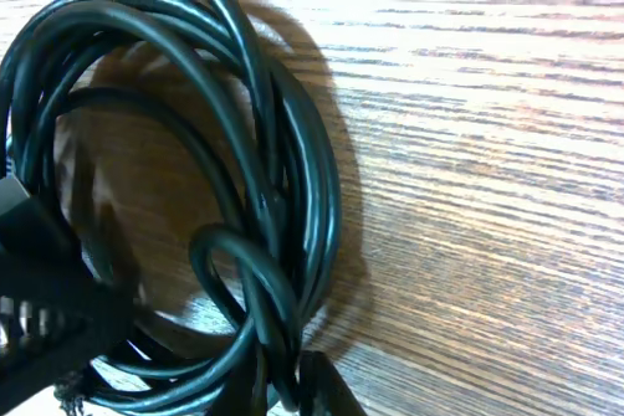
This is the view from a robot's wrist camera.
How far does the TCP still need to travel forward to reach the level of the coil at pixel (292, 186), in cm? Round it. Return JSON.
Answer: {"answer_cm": 2}
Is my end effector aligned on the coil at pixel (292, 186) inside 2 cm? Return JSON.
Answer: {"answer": false}
